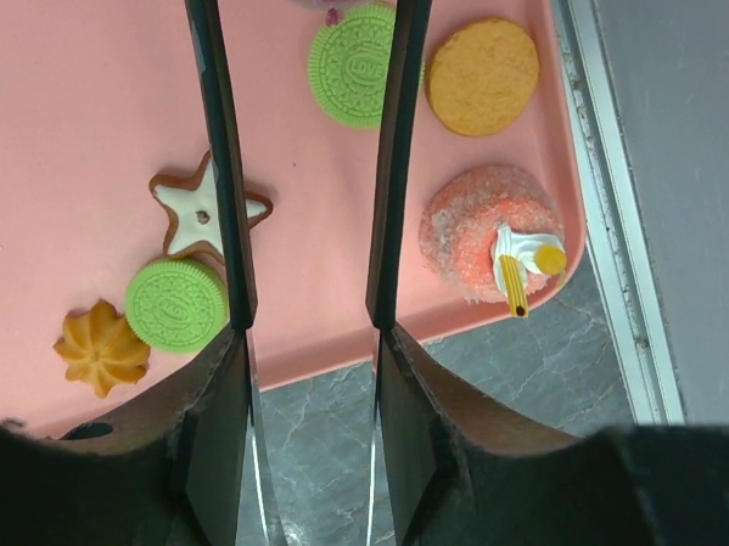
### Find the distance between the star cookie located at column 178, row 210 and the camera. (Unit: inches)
8.1 in from the camera.

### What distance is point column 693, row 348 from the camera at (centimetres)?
That's 28.0 cm.

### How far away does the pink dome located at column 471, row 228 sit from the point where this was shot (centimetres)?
The depth is 20.1 cm.

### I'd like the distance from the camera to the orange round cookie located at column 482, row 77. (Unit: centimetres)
About 20.3 cm from the camera.

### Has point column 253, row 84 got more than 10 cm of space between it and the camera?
Yes

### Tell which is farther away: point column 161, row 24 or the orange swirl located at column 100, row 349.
It's the orange swirl located at column 100, row 349.

